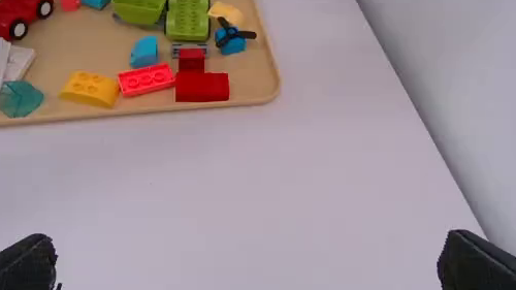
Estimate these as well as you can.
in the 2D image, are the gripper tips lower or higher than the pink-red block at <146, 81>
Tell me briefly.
In the 2D image, the gripper tips appear lower than the pink-red block at <146, 81>.
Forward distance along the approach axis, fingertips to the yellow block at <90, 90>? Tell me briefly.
Roughly 35.0 cm.
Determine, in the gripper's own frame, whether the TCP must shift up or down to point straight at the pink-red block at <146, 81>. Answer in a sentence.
The gripper should go down.
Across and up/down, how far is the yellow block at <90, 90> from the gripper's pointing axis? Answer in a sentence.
It's 18.2 cm to the left and 11.1 cm down.
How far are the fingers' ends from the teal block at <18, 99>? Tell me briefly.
43.6 cm away.
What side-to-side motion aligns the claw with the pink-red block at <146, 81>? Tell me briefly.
Just about 12.6 cm to the left.
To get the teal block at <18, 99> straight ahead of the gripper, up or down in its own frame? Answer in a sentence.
In the gripper frame, the vertical direction toward the teal block at <18, 99> is down.
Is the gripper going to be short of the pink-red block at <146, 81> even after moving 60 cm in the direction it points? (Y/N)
N
